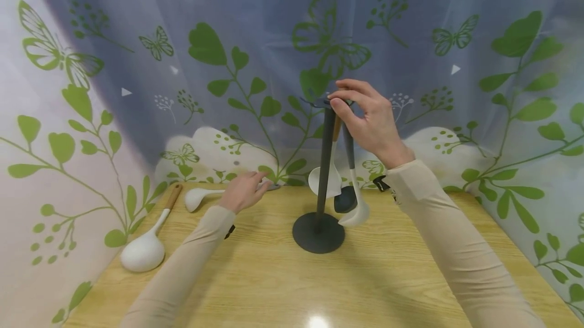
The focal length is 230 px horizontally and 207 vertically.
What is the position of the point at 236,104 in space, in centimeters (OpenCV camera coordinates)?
(-13.0, -15.7, 53.9)

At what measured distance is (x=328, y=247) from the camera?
579mm

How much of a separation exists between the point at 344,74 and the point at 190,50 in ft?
1.059

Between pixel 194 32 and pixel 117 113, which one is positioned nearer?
pixel 194 32

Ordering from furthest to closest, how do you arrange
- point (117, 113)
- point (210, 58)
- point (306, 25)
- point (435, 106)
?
1. point (117, 113)
2. point (435, 106)
3. point (210, 58)
4. point (306, 25)

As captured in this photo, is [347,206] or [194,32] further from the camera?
[347,206]

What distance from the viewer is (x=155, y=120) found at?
641mm

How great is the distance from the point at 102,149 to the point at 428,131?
78.9cm

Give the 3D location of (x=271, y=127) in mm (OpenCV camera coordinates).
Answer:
(-51, -102, 574)

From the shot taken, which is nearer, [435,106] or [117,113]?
[435,106]

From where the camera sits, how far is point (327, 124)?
1.316 feet

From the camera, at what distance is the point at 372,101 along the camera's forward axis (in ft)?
1.067

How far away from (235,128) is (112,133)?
291mm

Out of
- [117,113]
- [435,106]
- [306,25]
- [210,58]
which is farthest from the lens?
[117,113]

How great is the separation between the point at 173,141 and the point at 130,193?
0.199 metres

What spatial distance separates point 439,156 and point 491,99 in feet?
0.646

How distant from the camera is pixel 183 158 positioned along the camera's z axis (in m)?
0.730

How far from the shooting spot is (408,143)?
639mm

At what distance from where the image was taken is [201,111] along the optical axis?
1.904 feet

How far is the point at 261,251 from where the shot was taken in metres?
0.574

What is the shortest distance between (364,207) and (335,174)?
0.412ft

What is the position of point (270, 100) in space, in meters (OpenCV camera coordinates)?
(-0.049, -0.159, 0.516)

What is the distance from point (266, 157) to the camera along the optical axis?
66.5 cm
